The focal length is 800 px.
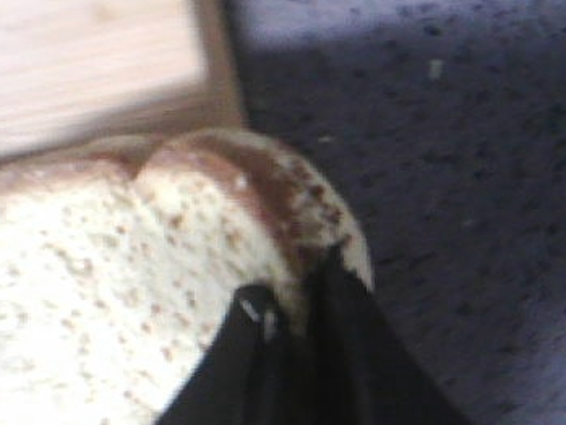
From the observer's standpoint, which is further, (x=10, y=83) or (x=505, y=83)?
(x=10, y=83)

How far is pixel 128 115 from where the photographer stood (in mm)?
188

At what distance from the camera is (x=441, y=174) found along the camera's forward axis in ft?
0.599

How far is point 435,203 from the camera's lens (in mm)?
184

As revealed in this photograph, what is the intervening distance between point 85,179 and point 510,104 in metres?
0.092

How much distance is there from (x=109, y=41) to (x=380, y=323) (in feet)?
0.369

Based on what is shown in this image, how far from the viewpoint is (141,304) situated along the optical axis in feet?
0.464

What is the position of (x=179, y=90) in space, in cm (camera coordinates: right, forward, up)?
(-2.4, 18.1, 2.8)

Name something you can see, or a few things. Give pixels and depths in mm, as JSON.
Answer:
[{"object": "plain bread", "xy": [51, 307], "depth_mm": 158}]

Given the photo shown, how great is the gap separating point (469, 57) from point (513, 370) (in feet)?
0.235

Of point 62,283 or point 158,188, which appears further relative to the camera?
point 62,283

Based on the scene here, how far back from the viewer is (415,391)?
86 millimetres

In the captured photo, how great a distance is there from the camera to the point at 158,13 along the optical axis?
0.586 feet

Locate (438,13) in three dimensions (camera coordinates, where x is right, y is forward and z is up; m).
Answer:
(0.035, 0.175, 0.044)

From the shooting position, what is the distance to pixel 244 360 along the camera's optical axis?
3.63 inches

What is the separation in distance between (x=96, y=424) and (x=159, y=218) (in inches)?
1.94

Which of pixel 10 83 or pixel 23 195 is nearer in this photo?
pixel 23 195

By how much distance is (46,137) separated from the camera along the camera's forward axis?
0.197 metres
